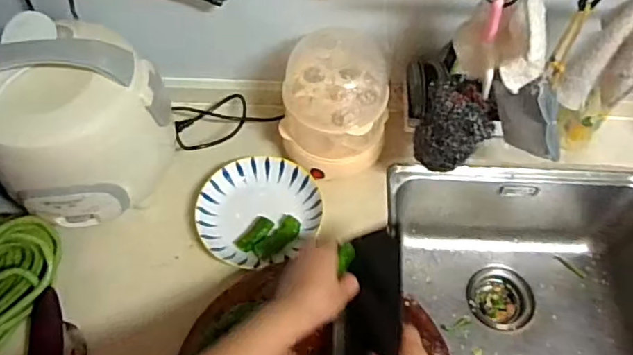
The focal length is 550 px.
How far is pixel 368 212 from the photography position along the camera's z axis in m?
0.781

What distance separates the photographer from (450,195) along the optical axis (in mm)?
926

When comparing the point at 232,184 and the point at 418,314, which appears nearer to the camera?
the point at 418,314

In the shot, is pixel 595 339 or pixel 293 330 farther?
pixel 595 339

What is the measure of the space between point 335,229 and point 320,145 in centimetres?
12.4

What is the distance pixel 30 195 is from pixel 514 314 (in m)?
0.767

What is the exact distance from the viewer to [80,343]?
680mm

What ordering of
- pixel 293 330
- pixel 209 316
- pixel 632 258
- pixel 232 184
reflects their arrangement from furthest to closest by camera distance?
1. pixel 632 258
2. pixel 232 184
3. pixel 209 316
4. pixel 293 330

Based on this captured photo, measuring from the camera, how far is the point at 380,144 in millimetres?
819

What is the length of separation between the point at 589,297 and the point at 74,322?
2.628 feet

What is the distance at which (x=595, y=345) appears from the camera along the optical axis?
2.929 feet

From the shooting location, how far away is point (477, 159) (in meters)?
0.857

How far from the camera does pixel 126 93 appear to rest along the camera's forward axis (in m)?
0.639

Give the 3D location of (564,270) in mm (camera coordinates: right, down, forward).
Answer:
(432, 163, 955)

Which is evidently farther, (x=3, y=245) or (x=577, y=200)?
(x=577, y=200)

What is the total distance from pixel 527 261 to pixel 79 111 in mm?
758

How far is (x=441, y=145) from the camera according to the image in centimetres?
64.7

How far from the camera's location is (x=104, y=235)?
732 millimetres

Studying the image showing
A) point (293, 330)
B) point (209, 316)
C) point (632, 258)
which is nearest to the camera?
point (293, 330)

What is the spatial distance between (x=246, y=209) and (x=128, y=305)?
20.1 cm

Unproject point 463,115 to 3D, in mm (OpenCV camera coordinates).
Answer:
(176, -74, 654)

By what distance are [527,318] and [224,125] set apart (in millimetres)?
597

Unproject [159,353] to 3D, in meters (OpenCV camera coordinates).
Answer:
(-0.201, 0.225, 0.700)
